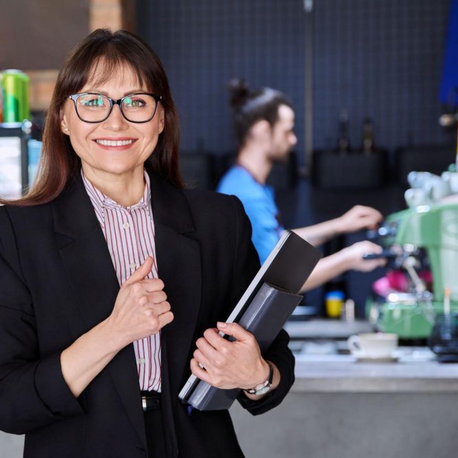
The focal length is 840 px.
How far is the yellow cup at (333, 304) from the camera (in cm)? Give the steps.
Edge pixels: (334, 290), (334, 318)
Real span: about 17.2 cm
Span in pixels = 318 - 290 = 28 px
Distance from the camera = focal length * real span / span in pixels = 840 * 17.2 / 28 = 516.0 cm
